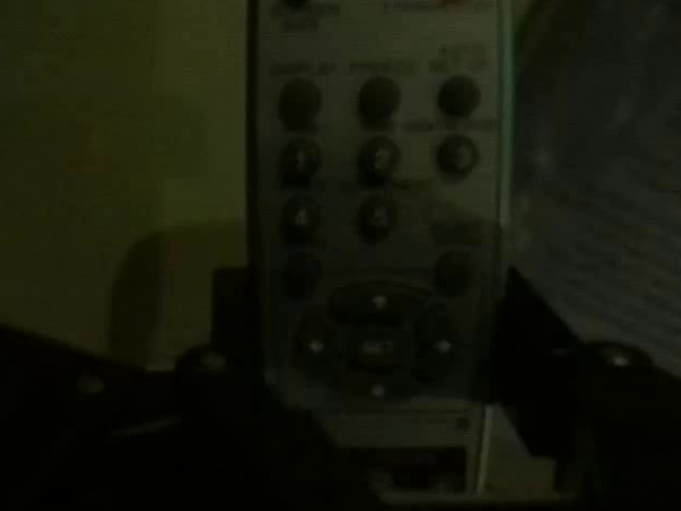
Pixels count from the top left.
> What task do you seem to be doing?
I seem to be grasping or handling a remote control.
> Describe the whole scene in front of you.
The scene is very dark, with a grey remote control standing upright in the view between two dark gripper jaws. It has numbered buttons and a ring of arrow buttons around a central one. Behind it there is a plain yellowish-green area on the left and a darker, bluish-grey patterned area on the right.
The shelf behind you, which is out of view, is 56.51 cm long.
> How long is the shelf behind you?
The shelf behind me is 56.51 cm long.
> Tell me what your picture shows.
It is a dim, blurry view of a grey remote control with dark round buttons, between the dark jaws of a gripper.
> Report the point-to-point distance between pixel [2, 291] and the grey remote control at pixel [377, 152].
13.6 centimetres.
